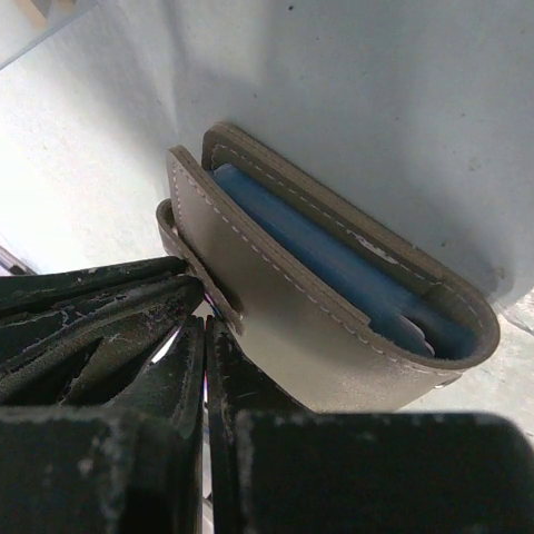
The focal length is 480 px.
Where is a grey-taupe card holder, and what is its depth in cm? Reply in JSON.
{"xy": [359, 323], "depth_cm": 8.8}
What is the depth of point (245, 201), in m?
0.103
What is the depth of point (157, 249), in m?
0.191
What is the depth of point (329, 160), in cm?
9.2
